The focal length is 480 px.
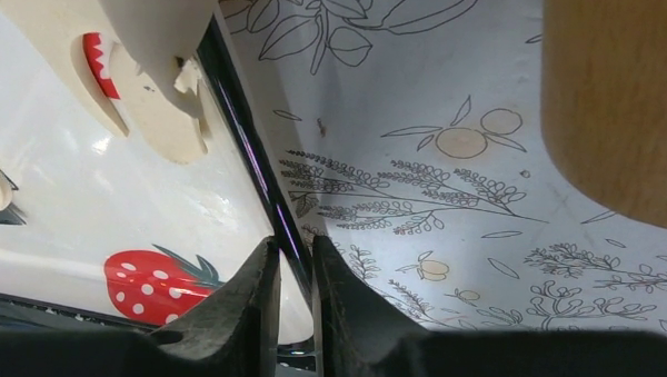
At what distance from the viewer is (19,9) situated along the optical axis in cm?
10.2

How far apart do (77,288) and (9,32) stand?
186 mm

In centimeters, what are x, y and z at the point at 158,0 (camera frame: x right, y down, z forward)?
(-2.7, -2.9, 7.3)

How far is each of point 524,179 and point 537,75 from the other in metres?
0.032

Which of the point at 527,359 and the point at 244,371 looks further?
the point at 244,371

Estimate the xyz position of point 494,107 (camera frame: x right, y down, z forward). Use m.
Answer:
(0.034, -0.018, 0.106)

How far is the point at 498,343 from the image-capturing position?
3.4cm

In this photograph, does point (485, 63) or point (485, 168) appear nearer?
point (485, 63)

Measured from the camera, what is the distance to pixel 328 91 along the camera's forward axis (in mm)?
113

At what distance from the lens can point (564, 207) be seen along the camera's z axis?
0.126 m

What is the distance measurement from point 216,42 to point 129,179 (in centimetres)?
8.2

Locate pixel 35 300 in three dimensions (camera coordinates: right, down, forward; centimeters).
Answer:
(-20.1, 7.6, 30.7)

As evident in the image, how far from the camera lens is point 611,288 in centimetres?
15.1

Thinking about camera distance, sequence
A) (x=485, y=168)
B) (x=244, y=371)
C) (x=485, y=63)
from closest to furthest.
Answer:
(x=244, y=371)
(x=485, y=63)
(x=485, y=168)

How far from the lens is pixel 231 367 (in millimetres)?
53

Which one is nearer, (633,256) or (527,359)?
(527,359)

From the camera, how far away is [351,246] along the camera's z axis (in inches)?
6.50

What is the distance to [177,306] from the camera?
241mm

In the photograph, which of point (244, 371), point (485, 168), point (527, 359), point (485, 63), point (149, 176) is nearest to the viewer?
point (527, 359)

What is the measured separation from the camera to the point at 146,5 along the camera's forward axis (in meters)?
0.073

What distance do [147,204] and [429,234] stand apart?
0.099m

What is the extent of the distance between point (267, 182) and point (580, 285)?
0.333ft
